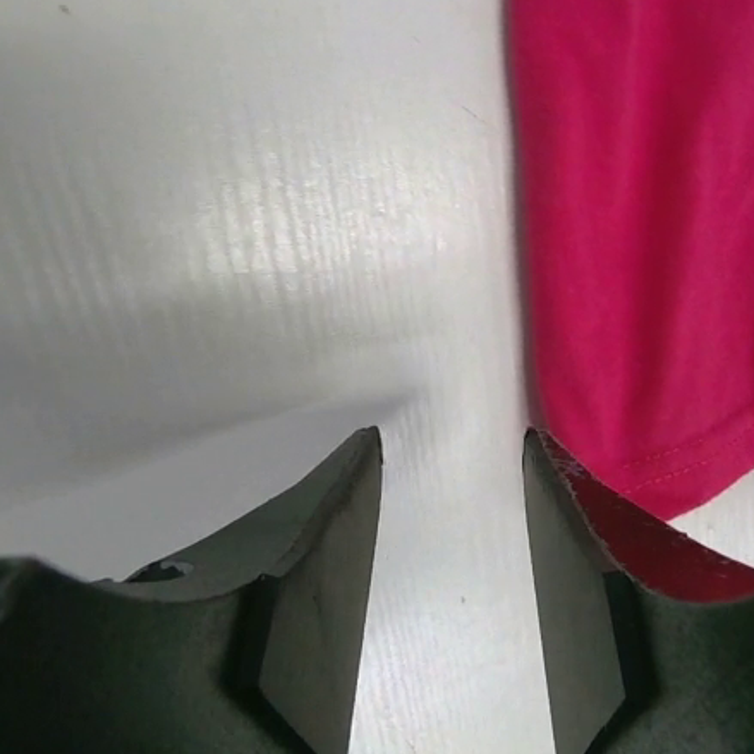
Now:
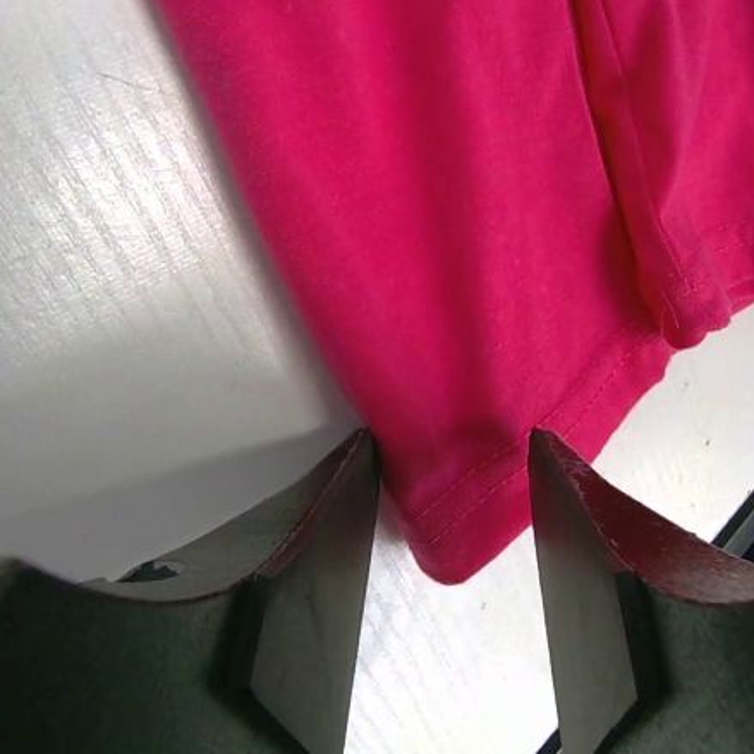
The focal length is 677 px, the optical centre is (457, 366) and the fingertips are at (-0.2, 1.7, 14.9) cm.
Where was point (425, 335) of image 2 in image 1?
[619, 347]
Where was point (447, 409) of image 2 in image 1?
[621, 410]
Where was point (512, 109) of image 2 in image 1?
[723, 200]
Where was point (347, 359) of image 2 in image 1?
[557, 348]
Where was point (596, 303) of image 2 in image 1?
[751, 367]
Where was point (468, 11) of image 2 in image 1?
[710, 123]
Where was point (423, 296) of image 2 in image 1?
[621, 319]
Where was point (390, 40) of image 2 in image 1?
[648, 131]
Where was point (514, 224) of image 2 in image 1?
[704, 285]
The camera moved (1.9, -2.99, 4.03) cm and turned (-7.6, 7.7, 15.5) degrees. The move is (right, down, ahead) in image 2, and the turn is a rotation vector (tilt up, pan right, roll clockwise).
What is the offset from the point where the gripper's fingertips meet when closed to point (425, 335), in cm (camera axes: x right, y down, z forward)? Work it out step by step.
Same point in image 1: (619, 347)
Lens distortion: small
Without the rotation = (619, 347) rotated by (7.6, -7.7, -15.5) degrees = (505, 228)
Shift in y = 228 - 335 = -107 px
Pixels from centre = 228 - 366 = -138 px
Depth = (focal length · move down - pixels from centre · move ahead) / shift = (677 · (-2.99) - (-138) · 4.03) / (-107) = (-2024.23 - (-556.14)) / (-107) = -1468.09 / (-107) = 13.7 cm
Right of the camera = (x - centre x) · depth / focal length = (425 - 457) · 13.7 / 677 = -0.6 cm
Down from the camera = (y - centre y) · depth / focal length = (335 - 366) · 13.7 / 677 = -0.6 cm
From the fingertips = (right, down, depth) - fingertips = (-0.6, -0.6, 13.7) - (-0.2, 1.7, 14.9) = (-0.4, -2.3, -1.2) cm
If I closed now, would that point be between the fingertips? no
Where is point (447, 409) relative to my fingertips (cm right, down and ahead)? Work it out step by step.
Same point in image 1: (621, 410)
Lens distortion: small
Without the rotation = (621, 410) rotated by (7.6, -7.7, -15.5) degrees = (522, 289)
Shift in y = 289 - 409 = -120 px
Pixels from centre = 289 - 366 = -77 px
Depth = (focal length · move down - pixels from centre · move ahead) / shift = (677 · (-2.99) - (-77) · 4.03) / (-120) = (-2024.23 - (-310.31)) / (-120) = -1713.92 / (-120) = 14.3 cm
Right of the camera = (x - centre x) · depth / focal length = (447 - 457) · 14.3 / 677 = -0.2 cm
Down from the camera = (y - centre y) · depth / focal length = (409 - 366) · 14.3 / 677 = 0.9 cm
From the fingertips = (right, down, depth) - fingertips = (-0.2, 0.9, 14.3) - (-0.2, 1.7, 14.9) = (0.0, -0.8, -0.6) cm
If I closed now, would that point be between the fingertips? maybe
